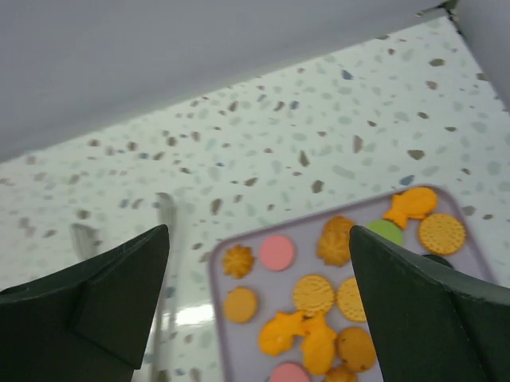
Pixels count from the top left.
Prompt: Quick one: the pink cookie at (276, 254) narrower than 7.4 cm?
1) No 2) Yes
Response: 2)

Prompt: The pink cookie doesn't move. Which direction in the frame, up or down, does the lilac tray at (245, 365) have to travel to reach it?
1) down 2) up
Response: 2)

